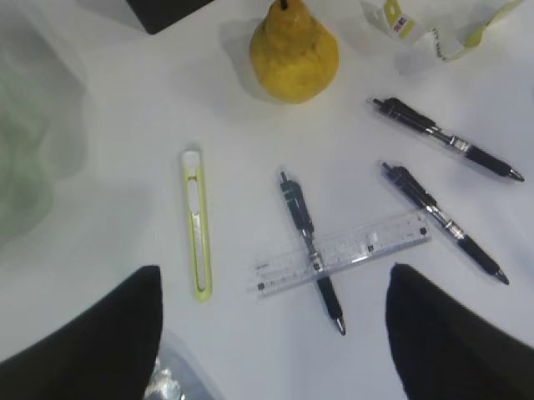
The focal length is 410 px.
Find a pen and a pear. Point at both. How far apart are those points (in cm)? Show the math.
Pen: at (399, 175), depth ≈ 35.6 cm
Pear: at (294, 52), depth ≈ 29.9 cm
Difference across the image ≈ 12.9 cm
Depth difference = 35.6 - 29.9 = 5.7 cm
Distance = √(difference across the image² + depth difference²) = √(12.9² + 5.7²) = 14.1 cm
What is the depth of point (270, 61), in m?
0.311
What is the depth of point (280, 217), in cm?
36.1
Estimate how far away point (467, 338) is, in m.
0.080
